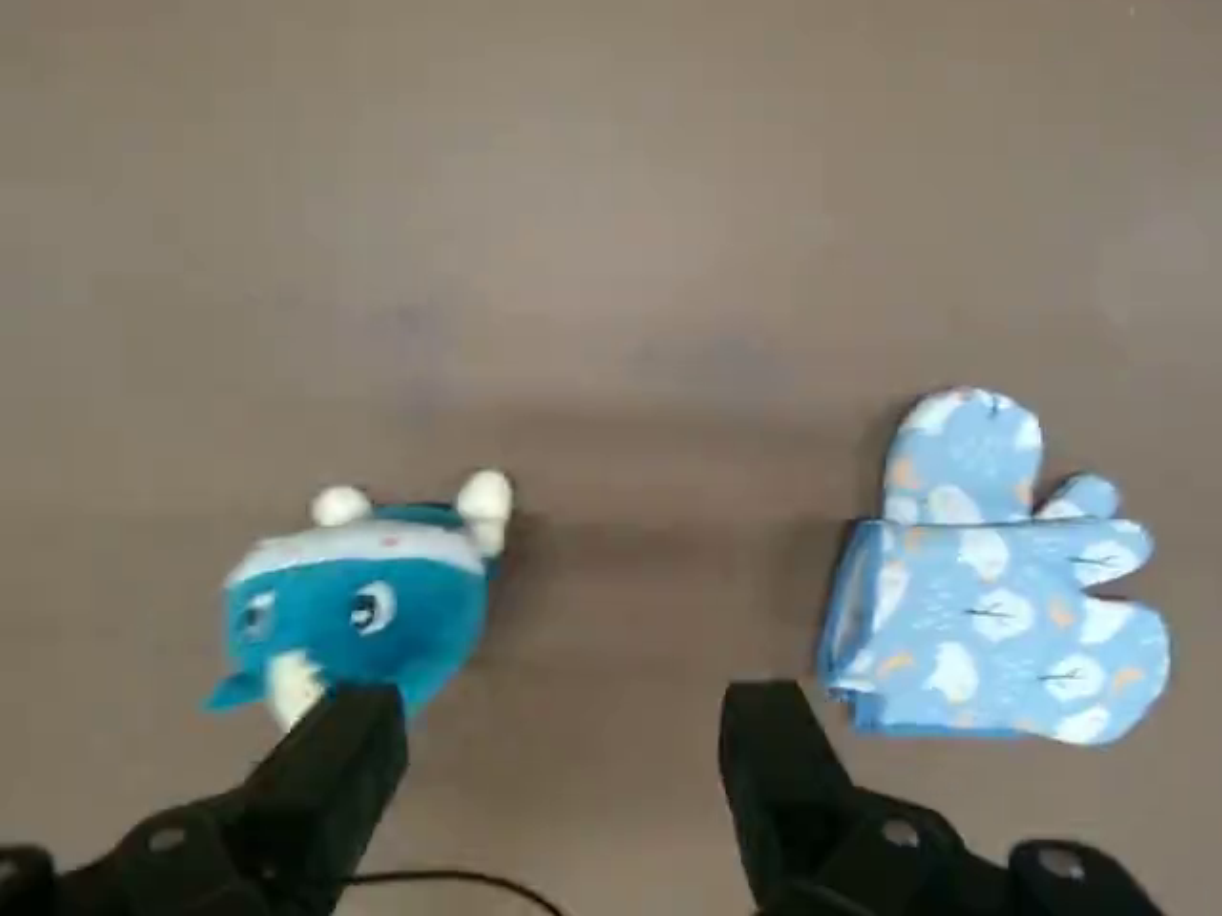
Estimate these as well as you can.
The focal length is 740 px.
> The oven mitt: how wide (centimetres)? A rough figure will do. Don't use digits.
twenty-one centimetres
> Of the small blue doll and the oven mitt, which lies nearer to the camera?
the small blue doll
